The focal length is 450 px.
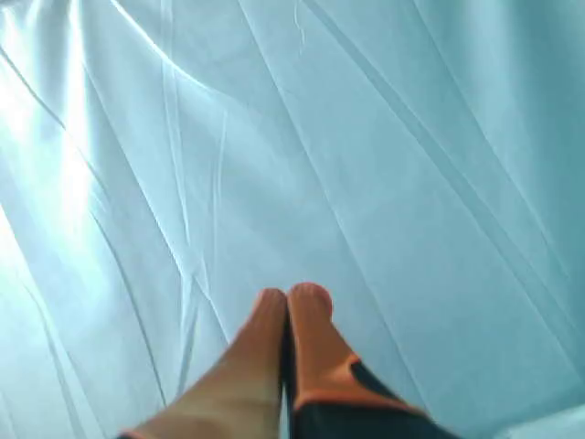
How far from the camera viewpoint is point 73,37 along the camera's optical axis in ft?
1.30

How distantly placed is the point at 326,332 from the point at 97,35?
395 mm

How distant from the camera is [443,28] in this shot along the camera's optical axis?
1.057 ft

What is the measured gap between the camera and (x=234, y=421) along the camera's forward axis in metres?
0.06

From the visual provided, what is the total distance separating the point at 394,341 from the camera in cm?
30.5

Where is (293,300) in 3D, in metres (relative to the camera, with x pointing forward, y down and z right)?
(0.106, 0.024, 0.001)

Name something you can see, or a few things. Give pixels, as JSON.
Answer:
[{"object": "pale blue backdrop cloth", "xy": [366, 137]}]

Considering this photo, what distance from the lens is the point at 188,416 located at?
63 millimetres

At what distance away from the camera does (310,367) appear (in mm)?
79

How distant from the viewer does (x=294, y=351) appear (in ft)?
0.29

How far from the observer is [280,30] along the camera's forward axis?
35.5 centimetres

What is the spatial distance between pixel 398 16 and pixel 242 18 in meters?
0.12

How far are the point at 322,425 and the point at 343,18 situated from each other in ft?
1.09

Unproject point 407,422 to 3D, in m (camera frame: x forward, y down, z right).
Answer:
(0.063, 0.031, 0.016)
